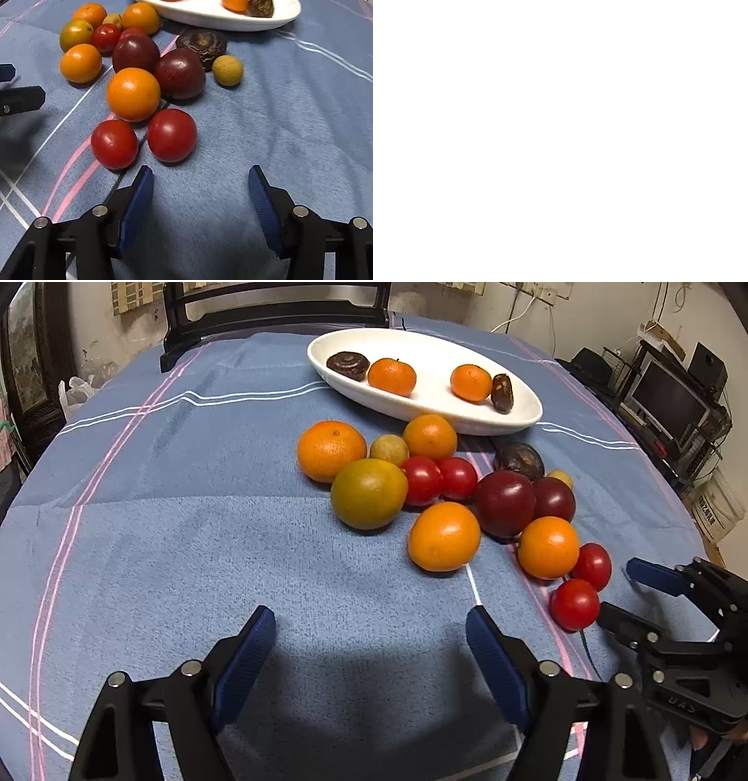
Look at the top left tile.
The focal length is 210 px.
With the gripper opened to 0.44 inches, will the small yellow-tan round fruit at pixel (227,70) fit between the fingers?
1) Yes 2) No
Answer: 2) No
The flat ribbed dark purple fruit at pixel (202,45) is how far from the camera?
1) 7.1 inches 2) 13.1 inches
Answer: 1) 7.1 inches
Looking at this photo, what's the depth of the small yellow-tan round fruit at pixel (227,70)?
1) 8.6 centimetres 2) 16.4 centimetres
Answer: 2) 16.4 centimetres
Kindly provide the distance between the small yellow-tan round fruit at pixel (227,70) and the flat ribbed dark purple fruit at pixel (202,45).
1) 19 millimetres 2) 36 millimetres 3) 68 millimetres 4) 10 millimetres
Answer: 2) 36 millimetres
